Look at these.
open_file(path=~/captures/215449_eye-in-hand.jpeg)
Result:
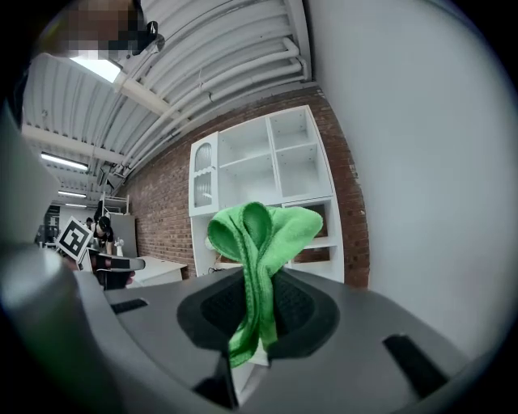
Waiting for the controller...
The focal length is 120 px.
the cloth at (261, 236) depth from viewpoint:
97 mm
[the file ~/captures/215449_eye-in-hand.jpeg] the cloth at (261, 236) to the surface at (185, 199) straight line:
1562 mm
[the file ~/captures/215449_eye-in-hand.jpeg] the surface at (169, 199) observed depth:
1493 mm
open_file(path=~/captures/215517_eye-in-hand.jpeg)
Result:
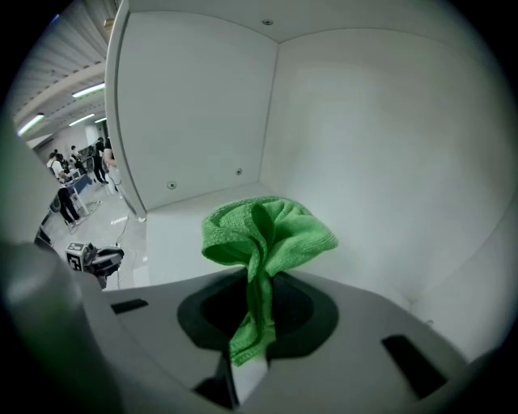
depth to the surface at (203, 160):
188 mm
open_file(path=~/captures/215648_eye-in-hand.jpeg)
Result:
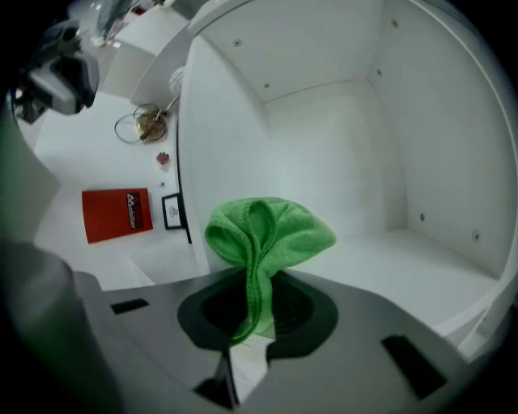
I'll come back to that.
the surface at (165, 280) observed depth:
467 mm
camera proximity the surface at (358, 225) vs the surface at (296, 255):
the surface at (296, 255)
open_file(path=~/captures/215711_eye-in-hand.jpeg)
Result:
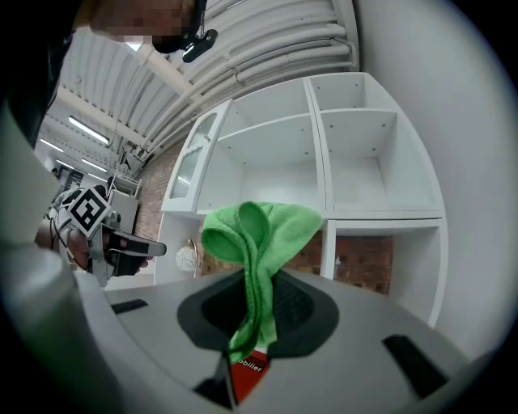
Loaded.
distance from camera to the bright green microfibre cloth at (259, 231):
100 mm
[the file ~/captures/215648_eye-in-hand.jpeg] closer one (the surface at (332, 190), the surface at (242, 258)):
the surface at (242, 258)
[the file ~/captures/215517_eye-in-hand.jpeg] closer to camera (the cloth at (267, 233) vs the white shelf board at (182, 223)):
the cloth
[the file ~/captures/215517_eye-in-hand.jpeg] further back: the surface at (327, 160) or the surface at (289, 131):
the surface at (289, 131)
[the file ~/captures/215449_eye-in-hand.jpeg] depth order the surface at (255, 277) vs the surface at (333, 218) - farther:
the surface at (333, 218)
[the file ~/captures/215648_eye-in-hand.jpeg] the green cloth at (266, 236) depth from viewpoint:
105 mm
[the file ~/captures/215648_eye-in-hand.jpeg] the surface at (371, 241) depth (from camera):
190 mm
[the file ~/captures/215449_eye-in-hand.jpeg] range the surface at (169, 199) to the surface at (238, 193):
1192 mm
